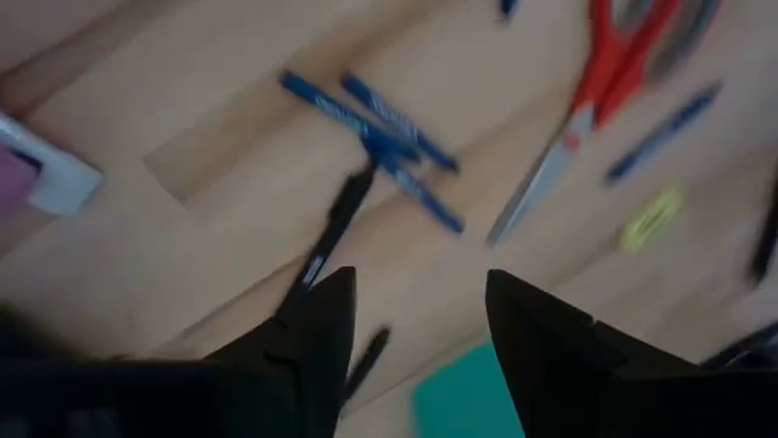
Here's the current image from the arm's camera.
Question: whats the distance to the yellow eraser from the gripper fingers
Use cm. Tell me briefly.
Answer: Roughly 26.2 centimetres.

